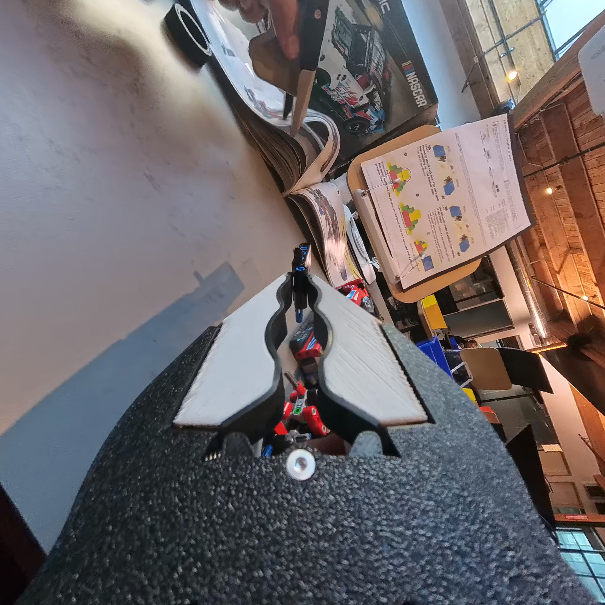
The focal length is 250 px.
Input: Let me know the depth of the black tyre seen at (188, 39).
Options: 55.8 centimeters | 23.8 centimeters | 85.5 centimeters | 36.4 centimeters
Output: 23.8 centimeters
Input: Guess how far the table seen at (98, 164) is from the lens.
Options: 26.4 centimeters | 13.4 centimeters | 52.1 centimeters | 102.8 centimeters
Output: 13.4 centimeters
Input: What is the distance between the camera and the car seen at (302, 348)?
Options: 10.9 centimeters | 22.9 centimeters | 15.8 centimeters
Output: 22.9 centimeters
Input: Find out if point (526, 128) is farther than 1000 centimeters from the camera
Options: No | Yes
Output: No
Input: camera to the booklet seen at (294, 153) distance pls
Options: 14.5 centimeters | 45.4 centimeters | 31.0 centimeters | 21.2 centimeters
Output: 31.0 centimeters
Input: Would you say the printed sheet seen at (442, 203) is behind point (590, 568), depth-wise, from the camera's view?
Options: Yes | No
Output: No
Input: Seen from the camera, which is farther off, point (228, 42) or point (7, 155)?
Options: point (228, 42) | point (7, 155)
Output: point (228, 42)
